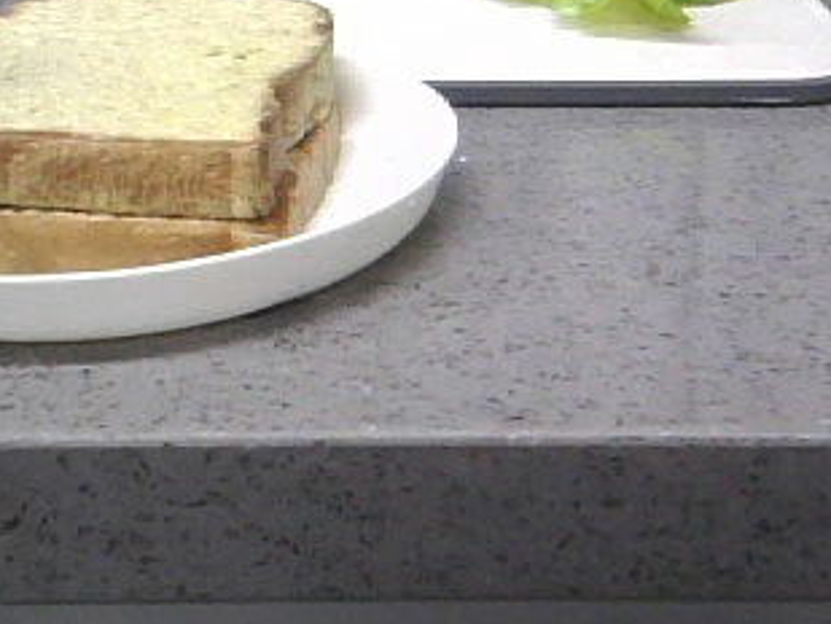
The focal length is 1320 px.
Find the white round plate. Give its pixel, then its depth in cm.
(396, 143), 39.8 cm
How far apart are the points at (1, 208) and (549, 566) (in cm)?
14.9
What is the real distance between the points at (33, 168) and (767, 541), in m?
0.181
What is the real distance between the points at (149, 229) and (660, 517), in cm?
13.0
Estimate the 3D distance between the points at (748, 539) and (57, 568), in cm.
14.0
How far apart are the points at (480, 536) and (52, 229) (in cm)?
12.0
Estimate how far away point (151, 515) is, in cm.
26.4
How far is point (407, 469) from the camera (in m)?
0.261
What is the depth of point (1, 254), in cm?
30.3
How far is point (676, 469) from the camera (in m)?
0.260
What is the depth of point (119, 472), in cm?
26.0
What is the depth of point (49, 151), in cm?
30.0
